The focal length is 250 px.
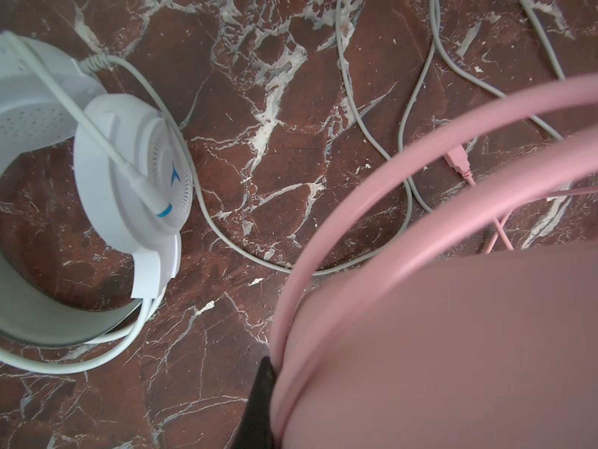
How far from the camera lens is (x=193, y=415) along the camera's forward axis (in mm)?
246

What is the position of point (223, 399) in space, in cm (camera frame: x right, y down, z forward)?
(-7.7, 16.5, 24.8)

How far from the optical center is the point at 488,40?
0.802ft

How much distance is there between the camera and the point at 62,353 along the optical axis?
0.224 metres

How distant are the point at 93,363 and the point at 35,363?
4.9 centimetres

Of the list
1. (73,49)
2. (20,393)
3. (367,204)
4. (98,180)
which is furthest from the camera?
(20,393)

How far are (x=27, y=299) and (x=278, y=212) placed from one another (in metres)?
0.227

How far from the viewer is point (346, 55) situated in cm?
22.9

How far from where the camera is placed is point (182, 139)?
0.211 m

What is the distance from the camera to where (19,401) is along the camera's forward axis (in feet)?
0.732

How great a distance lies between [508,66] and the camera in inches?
9.82

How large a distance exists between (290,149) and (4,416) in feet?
1.204

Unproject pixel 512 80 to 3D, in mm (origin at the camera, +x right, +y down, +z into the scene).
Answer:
(198, -126, 251)

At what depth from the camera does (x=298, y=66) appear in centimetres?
22.5

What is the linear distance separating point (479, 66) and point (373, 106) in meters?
0.105

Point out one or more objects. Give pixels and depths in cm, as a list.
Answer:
- white headset [131,182]: 11.8 cm
- pink plug [455,161]: 24.6 cm

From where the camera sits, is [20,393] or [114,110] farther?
[20,393]

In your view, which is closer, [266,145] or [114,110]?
[114,110]
